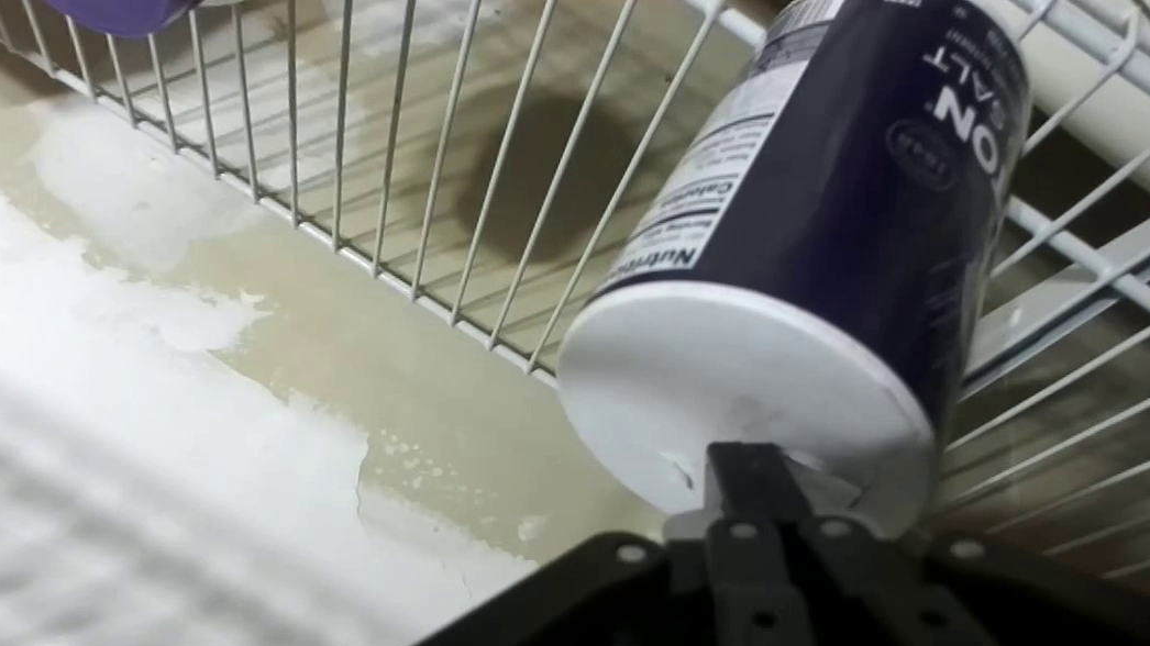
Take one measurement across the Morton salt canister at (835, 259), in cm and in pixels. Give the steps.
Real size: about 7.3 cm
Opposite edges: (648, 211), (979, 296)
Size in pixels = sqrt((979 - 648)^2 + (296 - 211)^2) = 342 px
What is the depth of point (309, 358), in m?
0.450
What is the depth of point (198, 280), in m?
0.449
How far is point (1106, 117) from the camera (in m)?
0.229
